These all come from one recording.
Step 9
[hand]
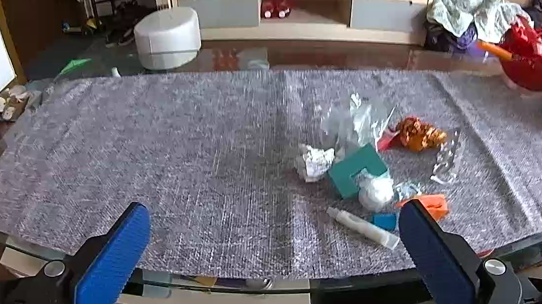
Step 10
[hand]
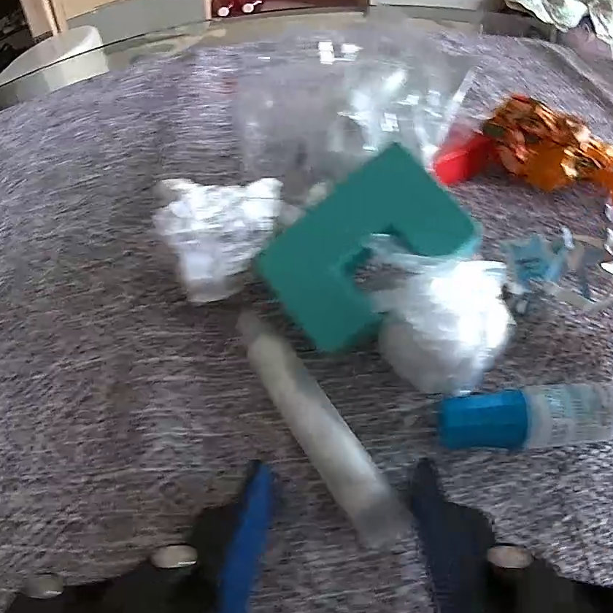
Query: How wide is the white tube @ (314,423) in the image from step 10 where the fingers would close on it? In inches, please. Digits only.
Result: 0.6
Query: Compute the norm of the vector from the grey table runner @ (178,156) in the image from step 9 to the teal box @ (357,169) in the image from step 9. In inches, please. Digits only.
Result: 9.2
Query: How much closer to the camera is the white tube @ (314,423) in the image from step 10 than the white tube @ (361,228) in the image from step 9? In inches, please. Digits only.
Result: 6.8
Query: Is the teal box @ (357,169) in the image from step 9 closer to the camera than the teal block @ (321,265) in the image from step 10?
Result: No
